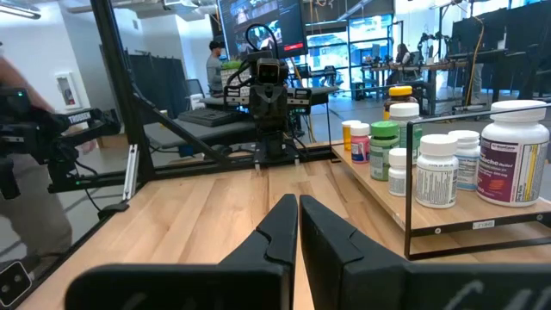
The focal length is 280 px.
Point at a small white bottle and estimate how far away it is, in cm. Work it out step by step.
Pixel: (397, 153)
Endpoints: (397, 148), (397, 195)
Size in pixels = 195 - 148 = 47 px
Physical size ≈ 7.3 cm
Depth = focal length × physical size / size in pixels = 280 × 7.3 / 47 = 43.5 cm
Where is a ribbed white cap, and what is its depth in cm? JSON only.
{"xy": [439, 145], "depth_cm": 35.8}
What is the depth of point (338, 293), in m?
0.061
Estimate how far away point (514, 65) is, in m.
3.387
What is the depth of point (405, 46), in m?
4.493
